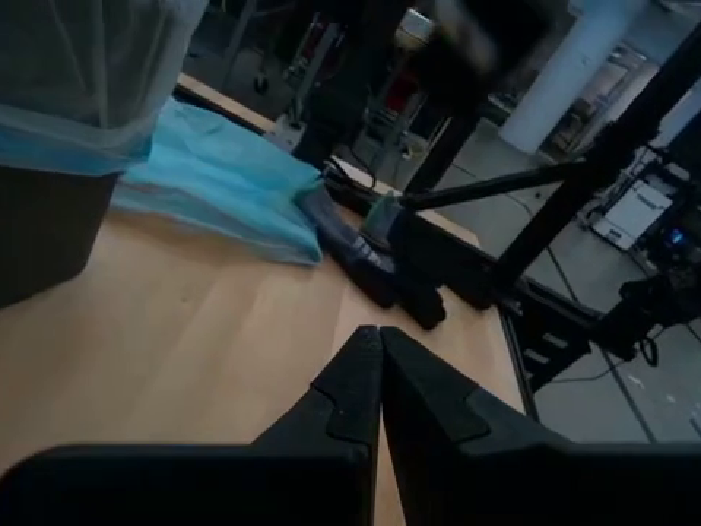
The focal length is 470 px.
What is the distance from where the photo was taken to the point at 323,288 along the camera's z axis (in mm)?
530

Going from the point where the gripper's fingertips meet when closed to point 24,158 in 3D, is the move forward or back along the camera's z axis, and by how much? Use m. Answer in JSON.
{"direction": "forward", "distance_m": 0.114}

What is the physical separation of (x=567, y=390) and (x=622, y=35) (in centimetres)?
402.3

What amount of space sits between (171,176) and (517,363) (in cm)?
48.3

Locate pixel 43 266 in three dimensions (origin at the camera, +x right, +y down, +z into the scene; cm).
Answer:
(-21.9, 0.3, 32.8)

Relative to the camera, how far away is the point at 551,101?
16.706 feet

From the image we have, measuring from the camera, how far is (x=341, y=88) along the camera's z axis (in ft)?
2.230

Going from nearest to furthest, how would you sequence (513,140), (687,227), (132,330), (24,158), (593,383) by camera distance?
(24,158) < (132,330) < (593,383) < (687,227) < (513,140)

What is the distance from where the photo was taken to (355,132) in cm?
72.0

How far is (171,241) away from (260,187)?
15.4cm

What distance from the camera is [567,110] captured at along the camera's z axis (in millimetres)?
5098

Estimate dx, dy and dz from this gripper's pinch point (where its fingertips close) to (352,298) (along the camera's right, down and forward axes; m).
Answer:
(-0.005, 0.021, 0.435)

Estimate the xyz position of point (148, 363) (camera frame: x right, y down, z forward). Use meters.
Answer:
(-0.150, 0.074, 0.345)

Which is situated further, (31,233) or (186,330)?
(186,330)

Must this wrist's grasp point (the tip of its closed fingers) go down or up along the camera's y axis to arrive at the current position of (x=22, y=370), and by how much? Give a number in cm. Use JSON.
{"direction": "down", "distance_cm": 4.9}

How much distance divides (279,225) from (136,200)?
15.1 centimetres

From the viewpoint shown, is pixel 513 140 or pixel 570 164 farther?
pixel 513 140

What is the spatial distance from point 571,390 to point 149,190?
8.325ft

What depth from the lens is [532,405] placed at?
557 mm

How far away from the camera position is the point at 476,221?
3514 mm

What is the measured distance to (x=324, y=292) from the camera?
0.524 m

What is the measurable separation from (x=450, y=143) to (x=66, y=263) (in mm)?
2541

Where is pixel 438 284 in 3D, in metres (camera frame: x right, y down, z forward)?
(0.122, 0.029, 0.659)

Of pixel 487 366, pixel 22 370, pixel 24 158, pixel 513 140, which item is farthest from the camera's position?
pixel 513 140

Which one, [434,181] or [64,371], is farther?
[434,181]

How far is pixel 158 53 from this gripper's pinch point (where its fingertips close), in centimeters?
25.3

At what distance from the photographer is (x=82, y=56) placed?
228mm
